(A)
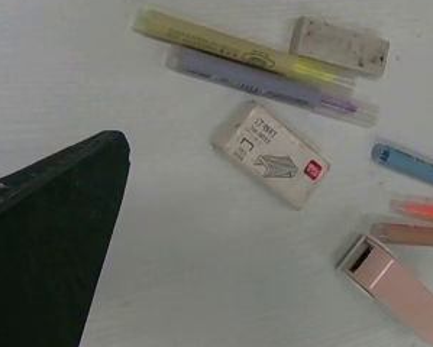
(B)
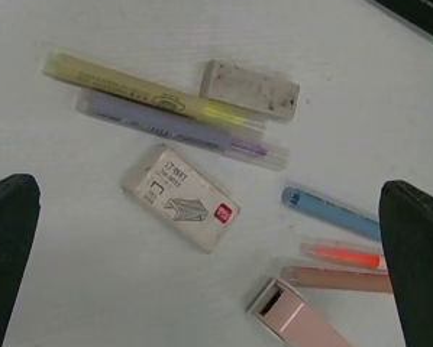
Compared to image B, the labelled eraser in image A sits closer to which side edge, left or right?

right

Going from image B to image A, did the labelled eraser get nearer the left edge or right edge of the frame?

right edge

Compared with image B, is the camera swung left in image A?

yes

